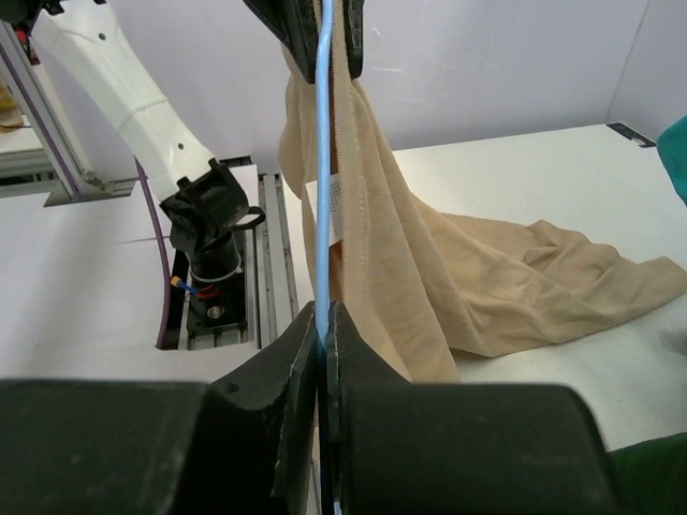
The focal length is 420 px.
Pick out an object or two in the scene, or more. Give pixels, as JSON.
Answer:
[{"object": "hanger", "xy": [323, 161]}]

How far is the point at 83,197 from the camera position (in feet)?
2.41

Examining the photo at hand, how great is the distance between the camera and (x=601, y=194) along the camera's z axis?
26.09 inches

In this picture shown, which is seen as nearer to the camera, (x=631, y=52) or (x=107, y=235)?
(x=107, y=235)

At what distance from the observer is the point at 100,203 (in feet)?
2.37

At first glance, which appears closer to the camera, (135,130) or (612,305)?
(135,130)

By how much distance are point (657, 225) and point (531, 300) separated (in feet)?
0.94

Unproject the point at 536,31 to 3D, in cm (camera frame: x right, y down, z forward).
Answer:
(34.4, -41.6, 74.4)

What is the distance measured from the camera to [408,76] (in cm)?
75.6

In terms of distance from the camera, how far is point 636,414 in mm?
387

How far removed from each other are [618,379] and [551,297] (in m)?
0.10

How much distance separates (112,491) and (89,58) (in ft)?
1.53

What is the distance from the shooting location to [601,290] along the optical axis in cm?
47.7

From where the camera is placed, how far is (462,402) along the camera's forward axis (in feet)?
0.11

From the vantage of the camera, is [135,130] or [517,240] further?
[517,240]

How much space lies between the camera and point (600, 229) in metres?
0.60

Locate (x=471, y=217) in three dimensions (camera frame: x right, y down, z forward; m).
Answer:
(0.184, -0.067, 0.604)

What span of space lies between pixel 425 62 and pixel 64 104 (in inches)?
23.97
